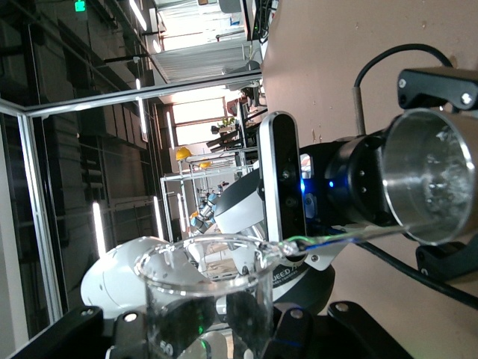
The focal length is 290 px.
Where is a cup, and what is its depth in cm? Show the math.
Location: (210, 308)
Edge pixels: (146, 296), (272, 296)
Apparent span = 272 - 146 = 126 px
Physical span: about 4.7 cm
Depth = focal length * physical span / apparent span = 290 * 4.7 / 126 = 10.8 cm
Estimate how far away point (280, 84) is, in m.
1.001
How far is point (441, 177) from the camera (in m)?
0.142
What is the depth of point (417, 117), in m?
0.144
